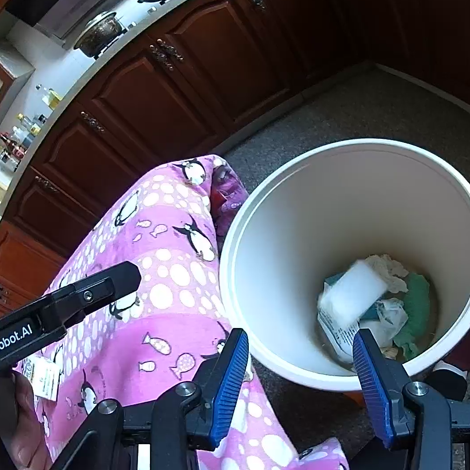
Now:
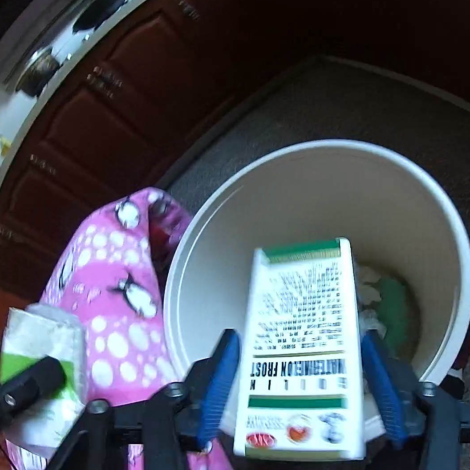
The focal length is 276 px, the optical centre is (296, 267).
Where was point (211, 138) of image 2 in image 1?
[260, 125]
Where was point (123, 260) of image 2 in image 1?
[188, 208]
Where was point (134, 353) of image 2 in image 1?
[194, 284]
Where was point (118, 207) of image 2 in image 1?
[185, 164]
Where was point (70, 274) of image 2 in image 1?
[133, 212]
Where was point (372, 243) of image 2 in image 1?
[407, 240]
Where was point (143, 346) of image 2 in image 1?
[202, 281]
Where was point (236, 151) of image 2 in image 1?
[283, 141]
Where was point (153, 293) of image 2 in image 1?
[212, 242]
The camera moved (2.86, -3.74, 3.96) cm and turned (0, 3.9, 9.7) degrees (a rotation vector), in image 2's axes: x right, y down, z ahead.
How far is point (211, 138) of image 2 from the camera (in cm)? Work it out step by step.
Same point in image 1: (260, 125)
Lens distortion: too large to triangulate
Depth: about 116.1 cm
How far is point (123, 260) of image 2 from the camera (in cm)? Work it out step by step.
Same point in image 1: (188, 208)
Lens distortion: too large to triangulate
Depth: about 25.6 cm
